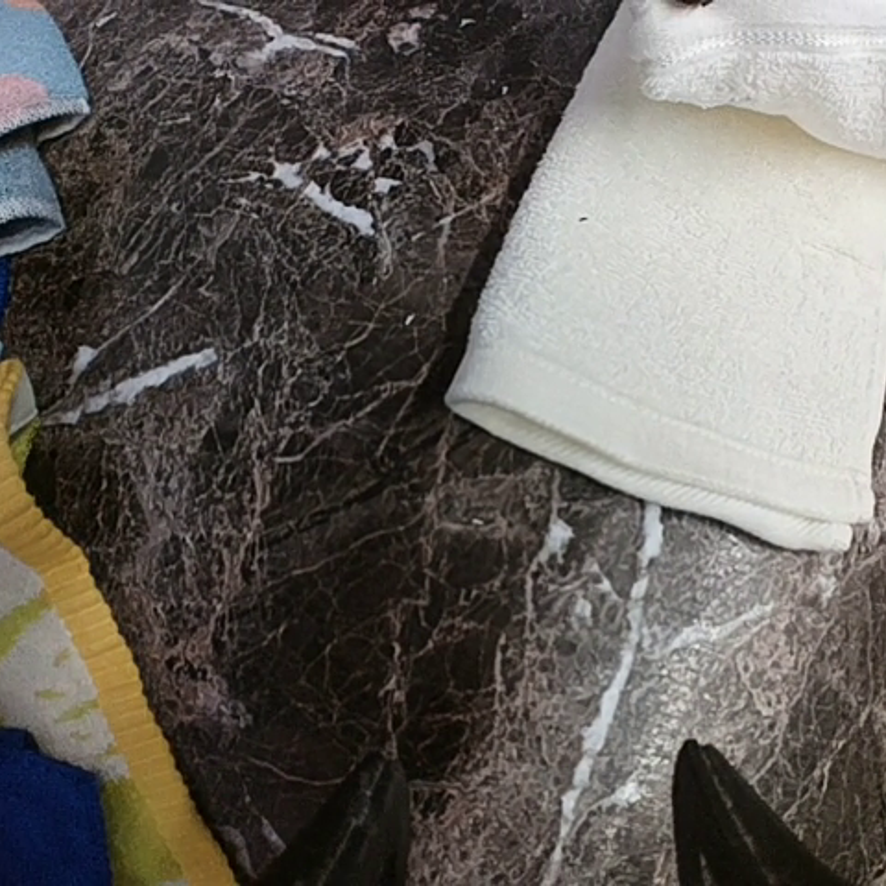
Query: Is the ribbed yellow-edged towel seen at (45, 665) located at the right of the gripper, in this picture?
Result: No
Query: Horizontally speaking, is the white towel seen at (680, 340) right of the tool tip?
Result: Yes
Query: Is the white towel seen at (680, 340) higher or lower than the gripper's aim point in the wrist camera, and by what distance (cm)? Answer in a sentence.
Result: Offset is 4.5 cm up.
